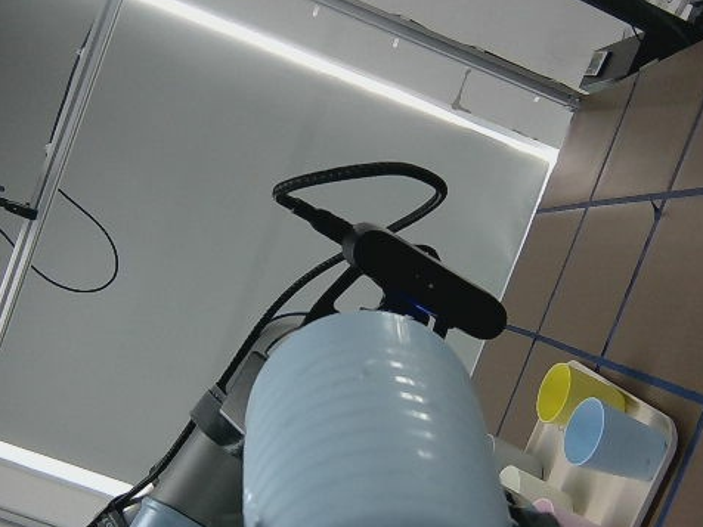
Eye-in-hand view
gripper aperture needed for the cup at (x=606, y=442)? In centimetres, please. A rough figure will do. 6 centimetres
